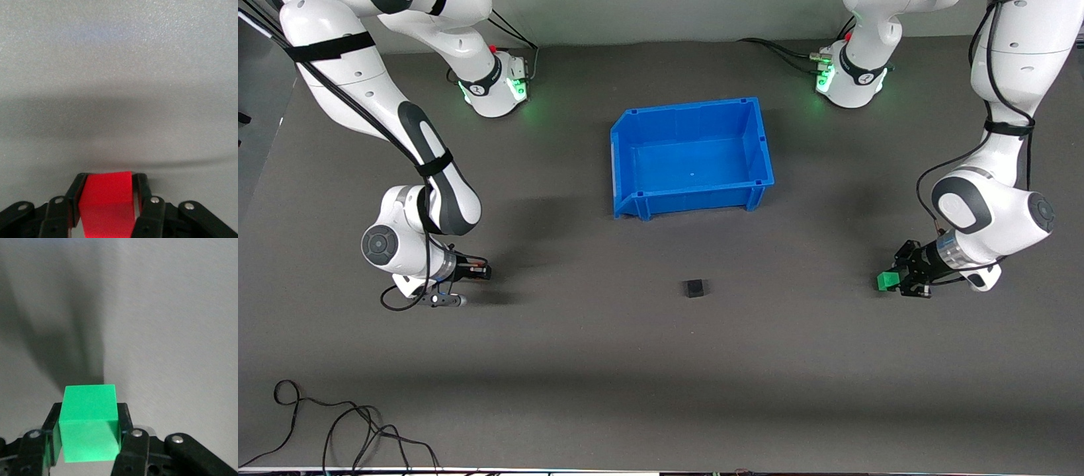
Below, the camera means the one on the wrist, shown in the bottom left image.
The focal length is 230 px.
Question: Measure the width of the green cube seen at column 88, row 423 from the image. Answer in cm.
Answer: ~3 cm

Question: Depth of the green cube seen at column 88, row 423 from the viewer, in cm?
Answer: ~13 cm

